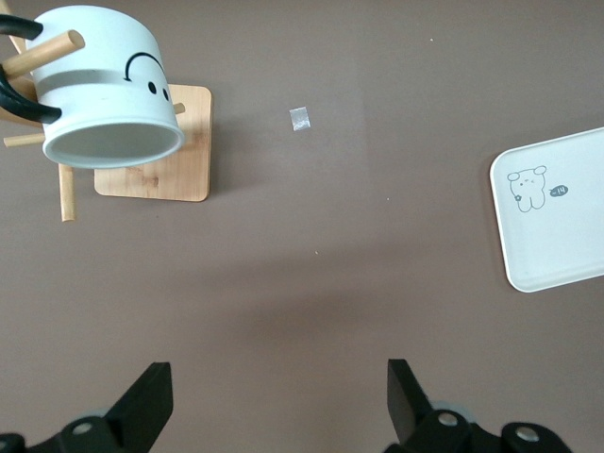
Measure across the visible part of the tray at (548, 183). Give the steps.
Actual size ≈ 21.9 cm
Opposite edges: (544, 141), (569, 282)
Apparent size = √((569 - 544)² + (282 - 141)²) = 143 px
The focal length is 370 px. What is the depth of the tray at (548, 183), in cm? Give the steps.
Distance = focal length · actual size / apparent size = 370 · 21.9 / 143 = 56.7 cm
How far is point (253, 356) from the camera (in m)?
0.564
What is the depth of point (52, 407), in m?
0.567
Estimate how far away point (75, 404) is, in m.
0.567
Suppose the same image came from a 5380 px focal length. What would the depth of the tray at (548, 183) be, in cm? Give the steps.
Distance = focal length · actual size / apparent size = 5380 · 21.9 / 143 = 823.9 cm
